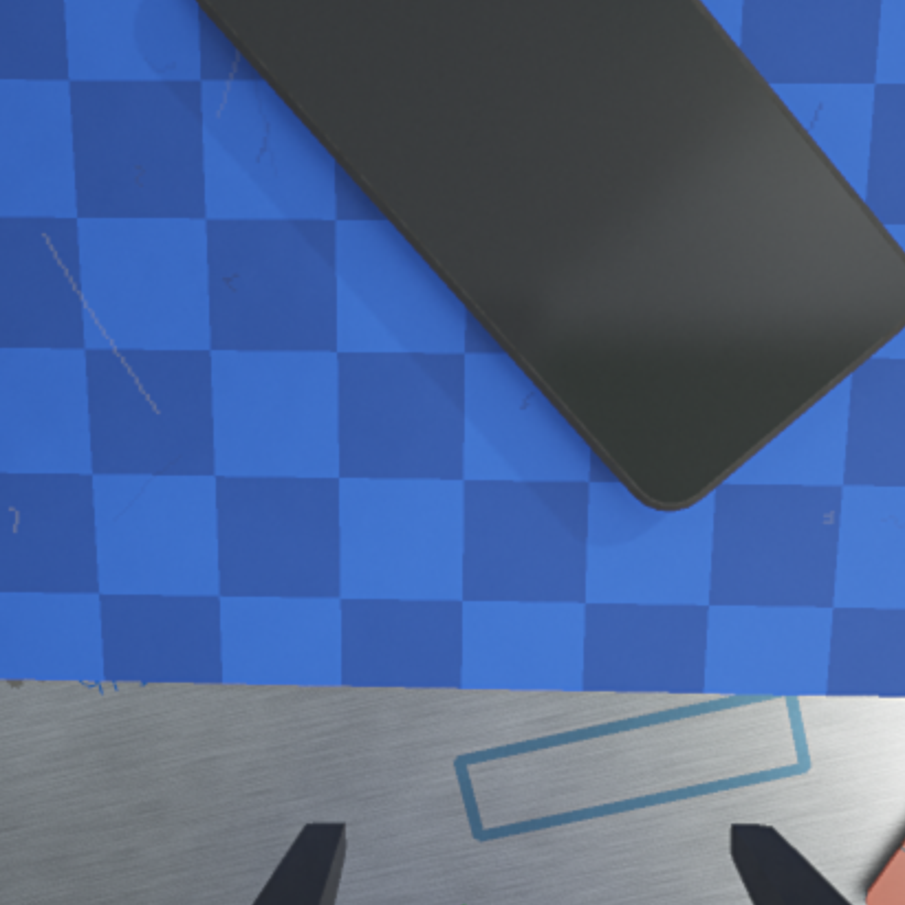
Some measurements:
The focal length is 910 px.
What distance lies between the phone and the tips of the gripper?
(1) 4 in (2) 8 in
1
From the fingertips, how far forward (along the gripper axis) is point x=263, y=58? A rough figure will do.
2 in
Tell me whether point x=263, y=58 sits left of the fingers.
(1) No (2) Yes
2
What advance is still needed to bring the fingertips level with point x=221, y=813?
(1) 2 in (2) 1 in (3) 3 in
3
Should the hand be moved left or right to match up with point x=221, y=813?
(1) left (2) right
1
